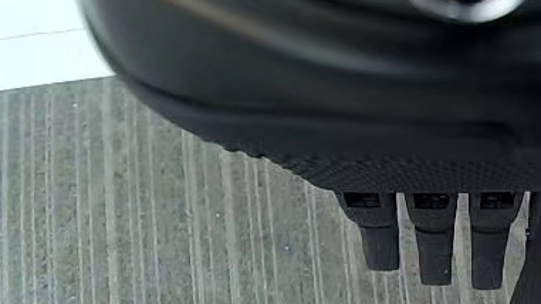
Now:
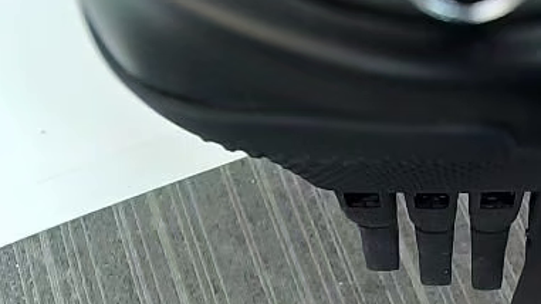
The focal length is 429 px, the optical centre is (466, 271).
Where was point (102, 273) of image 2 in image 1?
[154, 138]
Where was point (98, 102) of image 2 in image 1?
out of view
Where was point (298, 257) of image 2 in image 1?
hidden
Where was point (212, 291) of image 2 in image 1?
[255, 185]
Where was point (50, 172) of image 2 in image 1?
hidden
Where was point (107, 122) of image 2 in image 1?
out of view
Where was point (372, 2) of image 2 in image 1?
on the gripper
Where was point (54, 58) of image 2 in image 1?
out of view
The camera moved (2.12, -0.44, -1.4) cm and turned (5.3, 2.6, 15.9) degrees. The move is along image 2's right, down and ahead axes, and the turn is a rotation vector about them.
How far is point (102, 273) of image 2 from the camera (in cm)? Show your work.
In image 1: (154, 138)
Lens distortion: small
Corrected for the turn = (154, 138) rotated by (-5.3, -2.6, -15.9) degrees = (108, 270)
Shift in x = 108 − 102 = 6 px, too small to triangulate
Depth by eye ≈ 57.8 cm
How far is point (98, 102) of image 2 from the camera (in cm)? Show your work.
In image 1: out of view, so can't triangulate
Depth by eye ≈ 48.2 cm
